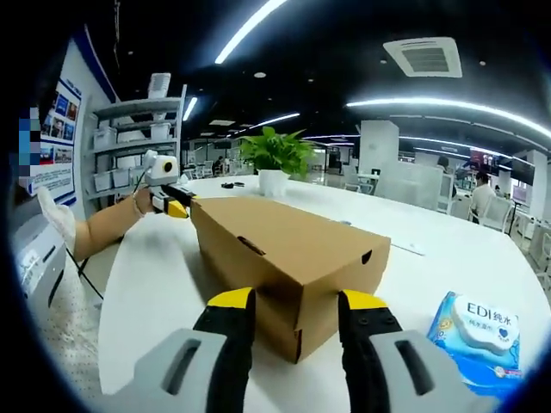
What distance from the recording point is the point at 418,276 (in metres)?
0.25

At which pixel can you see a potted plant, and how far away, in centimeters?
[275,155], 77.2 centimeters

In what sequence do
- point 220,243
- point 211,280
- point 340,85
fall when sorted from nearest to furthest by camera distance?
point 220,243 → point 211,280 → point 340,85

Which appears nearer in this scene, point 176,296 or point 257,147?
point 176,296

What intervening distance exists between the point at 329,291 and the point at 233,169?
564.8 centimetres

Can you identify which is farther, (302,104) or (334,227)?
(302,104)

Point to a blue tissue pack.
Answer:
[479, 341]

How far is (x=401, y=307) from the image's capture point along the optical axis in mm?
186

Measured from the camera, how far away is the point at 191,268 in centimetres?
26.7

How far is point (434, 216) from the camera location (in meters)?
0.63

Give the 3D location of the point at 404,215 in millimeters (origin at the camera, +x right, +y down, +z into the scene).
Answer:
(455, 22, 622)

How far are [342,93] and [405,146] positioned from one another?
2.98m

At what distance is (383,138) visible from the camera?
452.6 cm

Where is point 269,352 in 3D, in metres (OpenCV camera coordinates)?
(-0.021, 0.140, 0.137)

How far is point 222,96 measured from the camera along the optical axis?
349.9 centimetres

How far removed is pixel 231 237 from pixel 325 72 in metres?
3.38

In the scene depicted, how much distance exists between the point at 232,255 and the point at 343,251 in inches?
4.01

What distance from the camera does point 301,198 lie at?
0.86 meters

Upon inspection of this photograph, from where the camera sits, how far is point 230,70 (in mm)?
2416
